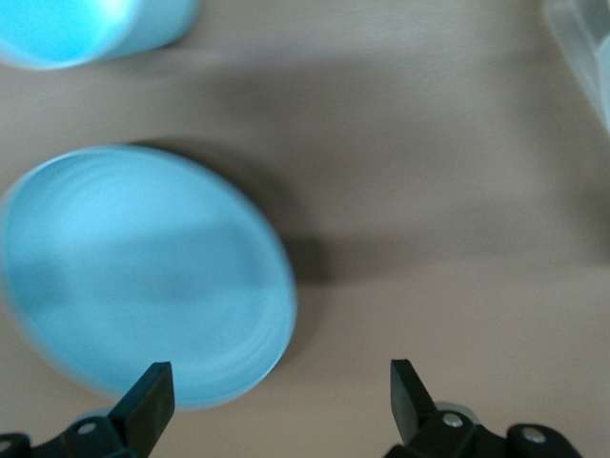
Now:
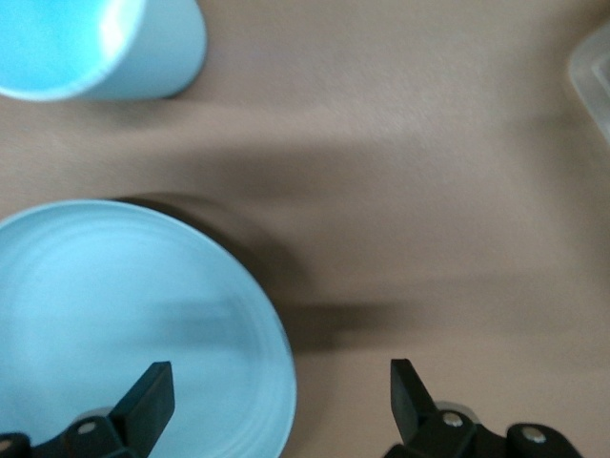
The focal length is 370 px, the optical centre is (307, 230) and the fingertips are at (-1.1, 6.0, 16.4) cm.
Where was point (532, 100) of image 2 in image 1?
[507, 37]
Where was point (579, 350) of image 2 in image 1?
[539, 266]
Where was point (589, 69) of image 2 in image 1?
[565, 2]
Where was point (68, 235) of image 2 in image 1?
[87, 179]
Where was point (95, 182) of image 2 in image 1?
[106, 128]
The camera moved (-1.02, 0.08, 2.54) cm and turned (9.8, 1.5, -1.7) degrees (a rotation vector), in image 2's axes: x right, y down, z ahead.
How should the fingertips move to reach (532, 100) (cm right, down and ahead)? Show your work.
In image 1: (507, 37)
Lens distortion: small
With the camera's turn undone = (507, 37) rotated by (-9.8, -1.5, 1.7) degrees = (486, 119)
Shift in x = 486 − 532 = -46 px
Pixels from centre = 486 − 307 = 179 px
Depth = (focal length × move right − pixels from centre × move ahead) ÷ shift = (370 × (-1.02) − 179 × 2.54) ÷ (-46) = (-377.4 − 454.66) ÷ (-46) = -832.06 ÷ (-46) = 18.1 cm
Right of the camera = (x − centre x) × depth ÷ focal length = (532 − 307) × 18.1 ÷ 370 = 11.0 cm
Down from the camera = (y − centre y) × depth ÷ focal length = (100 − 230) × 18.1 ÷ 370 = -6.4 cm
Offset = (right, down, depth) − fingertips = (11.0, -6.4, 18.1) − (-1.1, 6.0, 16.4) = (12.1, -12.4, 1.7) cm
Between the fingers? no
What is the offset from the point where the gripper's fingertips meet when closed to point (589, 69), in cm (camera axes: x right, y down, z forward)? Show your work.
In image 1: (565, 2)
Lens distortion: small
With the camera's turn undone = (565, 2) rotated by (-9.8, -1.5, 1.7) degrees = (536, 91)
Shift in x = 536 − 589 = -53 px
Pixels from centre = 536 − 307 = 229 px
Depth = (focal length × move right − pixels from centre × move ahead) ÷ shift = (370 × (-1.02) − 229 × 2.54) ÷ (-53) = (-377.4 − 581.66) ÷ (-53) = -959.06 ÷ (-53) = 18.1 cm
Right of the camera ≈ 14.0 cm
Down from the camera ≈ -8.0 cm
Offset = (right, down, depth) − fingertips = (14.0, -8.0, 18.1) − (-1.1, 6.0, 16.4) = (15.1, -14.0, 1.7) cm
Between the fingers? no
